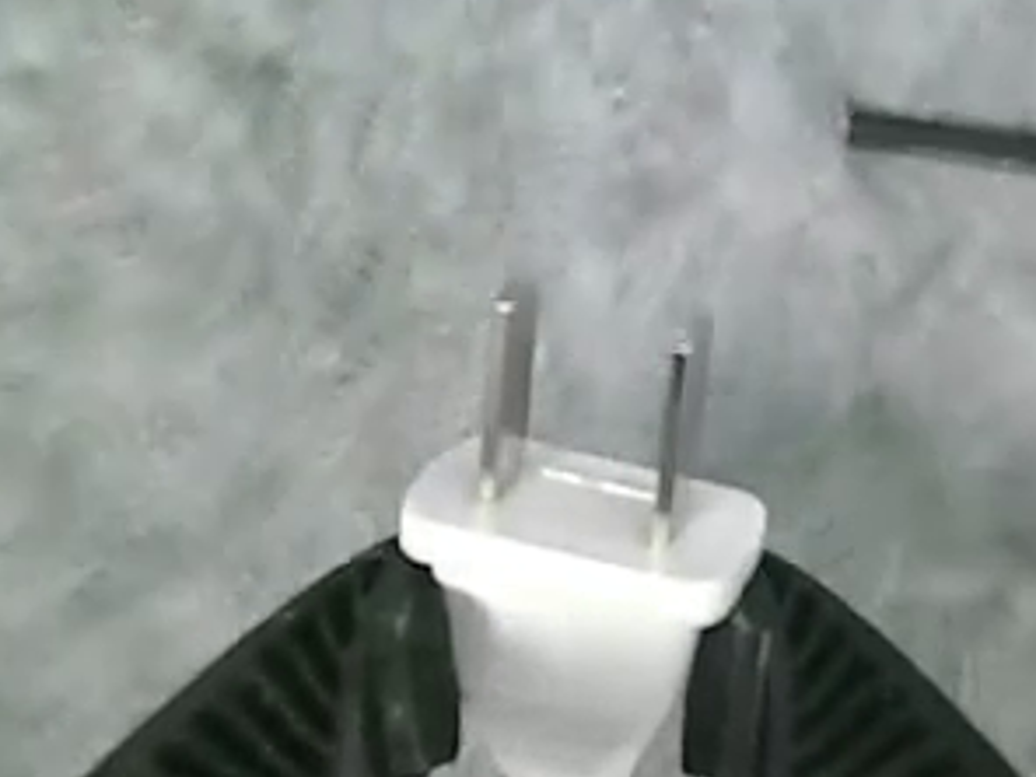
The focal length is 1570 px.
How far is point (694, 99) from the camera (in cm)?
14.2
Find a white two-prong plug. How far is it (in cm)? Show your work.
Position in the image: (586, 568)
Opposite edges: (400, 537), (686, 660)
Size in the image = sqrt((686 - 400)^2 + (660 - 537)^2) = 311 px
Physical size: about 2.5 cm
Distance = focal length * physical size / size in the image = 1570 * 2.5 / 311 = 12.6 cm
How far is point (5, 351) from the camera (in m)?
0.15
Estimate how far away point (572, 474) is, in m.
0.13
